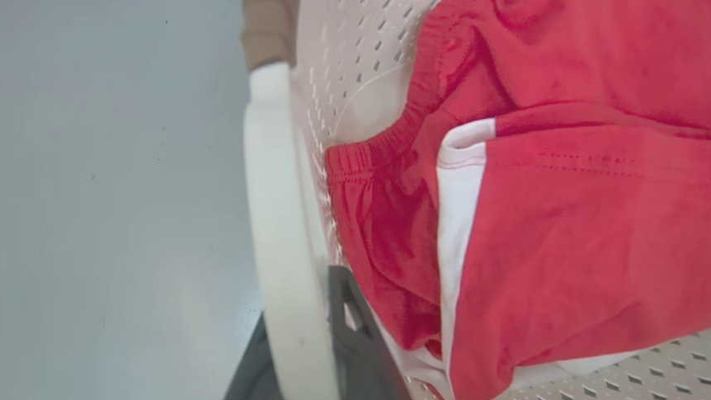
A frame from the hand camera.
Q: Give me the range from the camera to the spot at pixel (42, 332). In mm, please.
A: 365 mm from the camera.
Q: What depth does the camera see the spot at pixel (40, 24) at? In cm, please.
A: Close to 38.3 cm.
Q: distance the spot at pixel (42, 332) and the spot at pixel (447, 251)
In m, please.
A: Somewhere around 0.415 m.
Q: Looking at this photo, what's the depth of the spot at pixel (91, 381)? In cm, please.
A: Around 36.8 cm.
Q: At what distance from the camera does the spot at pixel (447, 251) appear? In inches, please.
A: 6.7 in or so.
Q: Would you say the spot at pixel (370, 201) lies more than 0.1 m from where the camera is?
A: Yes.
